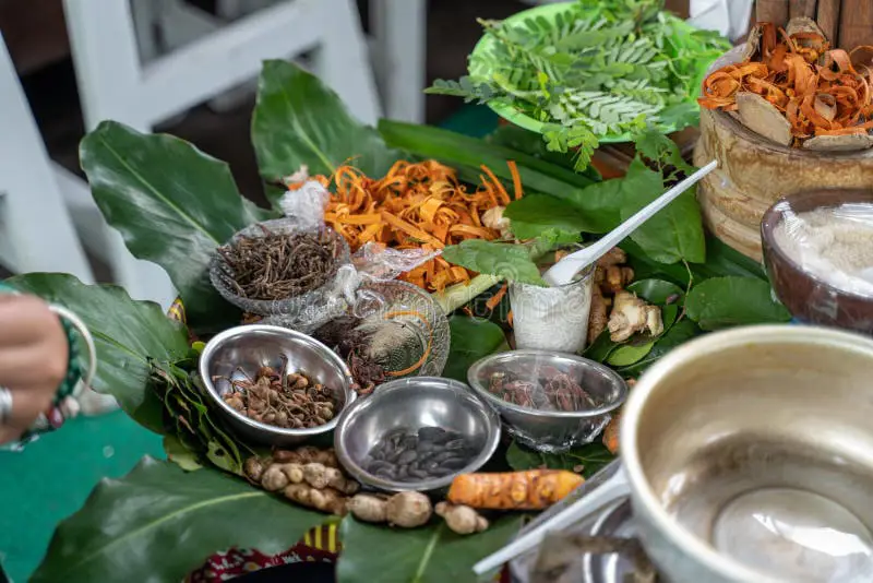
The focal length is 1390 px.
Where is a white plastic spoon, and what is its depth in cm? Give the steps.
Pixel: (619, 233)
Endpoints: (547, 283), (717, 163)
Size in pixels = √((717 - 547)² + (283 - 163)²) = 208 px
Real size ≈ 14.4 cm
Distance from the camera = focal length × real size / size in pixels = 1390 × 14.4 / 208 = 96.2 cm
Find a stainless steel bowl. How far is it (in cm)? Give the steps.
Pixel: (415, 416)
Endpoints: (334, 438), (495, 414)
Size in pixels = √((495 - 334)² + (438 - 414)²) = 163 px
Real size ≈ 11.1 cm
Distance from the camera = focal length × real size / size in pixels = 1390 × 11.1 / 163 = 94.7 cm
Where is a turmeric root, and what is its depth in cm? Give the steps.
Pixel: (513, 489)
Endpoints: (449, 494), (584, 480)
Size in pixels = √((584 - 449)² + (494 - 480)²) = 136 px
Real size ≈ 8.4 cm
Distance from the camera = focal length × real size / size in pixels = 1390 × 8.4 / 136 = 85.9 cm
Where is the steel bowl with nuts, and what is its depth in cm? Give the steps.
Pixel: (287, 378)
Endpoints: (200, 360), (350, 402)
Size in pixels = √((350 - 200)² + (402 - 360)²) = 156 px
Real size ≈ 10.9 cm
Distance from the camera = focal length × real size / size in pixels = 1390 × 10.9 / 156 = 97.1 cm
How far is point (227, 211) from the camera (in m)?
1.105
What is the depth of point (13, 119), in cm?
133.9
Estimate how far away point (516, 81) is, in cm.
115.1
